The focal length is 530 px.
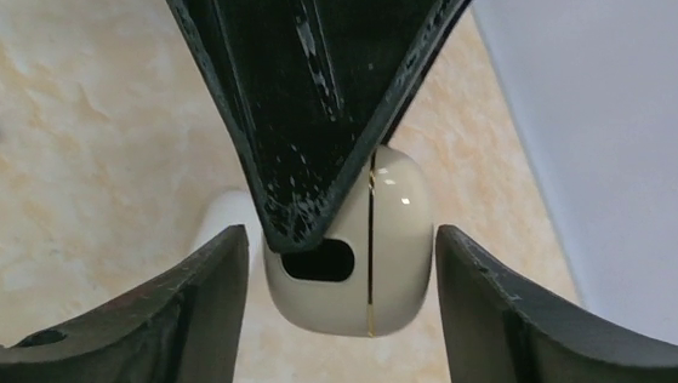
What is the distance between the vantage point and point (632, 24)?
18.10 inches

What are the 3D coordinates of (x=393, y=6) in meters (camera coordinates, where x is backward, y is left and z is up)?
(-0.099, -0.010, 0.036)

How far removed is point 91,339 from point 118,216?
254 mm

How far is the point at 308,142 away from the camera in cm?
11.5

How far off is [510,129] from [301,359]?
1.078 ft

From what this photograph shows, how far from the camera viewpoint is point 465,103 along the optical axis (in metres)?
0.510

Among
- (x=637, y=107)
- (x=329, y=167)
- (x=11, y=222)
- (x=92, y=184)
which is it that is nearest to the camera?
(x=329, y=167)

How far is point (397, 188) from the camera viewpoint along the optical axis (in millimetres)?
128

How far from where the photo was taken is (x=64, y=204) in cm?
29.5

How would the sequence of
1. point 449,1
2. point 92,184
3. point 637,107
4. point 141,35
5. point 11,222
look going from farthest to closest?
point 637,107 > point 141,35 > point 92,184 > point 11,222 > point 449,1

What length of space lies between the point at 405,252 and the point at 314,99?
46mm

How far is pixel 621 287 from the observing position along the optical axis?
0.543 m

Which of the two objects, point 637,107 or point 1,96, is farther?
point 637,107

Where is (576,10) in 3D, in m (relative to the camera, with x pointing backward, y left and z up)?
(-0.493, -0.232, 0.177)

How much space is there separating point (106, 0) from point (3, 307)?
190 mm

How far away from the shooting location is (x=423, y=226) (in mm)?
132

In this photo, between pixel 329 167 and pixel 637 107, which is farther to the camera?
pixel 637 107

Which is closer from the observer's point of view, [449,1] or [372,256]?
[449,1]

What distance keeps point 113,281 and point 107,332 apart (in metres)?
0.245

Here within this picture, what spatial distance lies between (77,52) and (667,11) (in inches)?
18.33

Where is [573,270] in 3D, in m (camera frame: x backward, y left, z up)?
(-0.558, -0.252, -0.085)

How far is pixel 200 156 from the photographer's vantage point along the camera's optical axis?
0.345m

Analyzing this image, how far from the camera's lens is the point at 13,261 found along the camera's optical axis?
0.277 meters
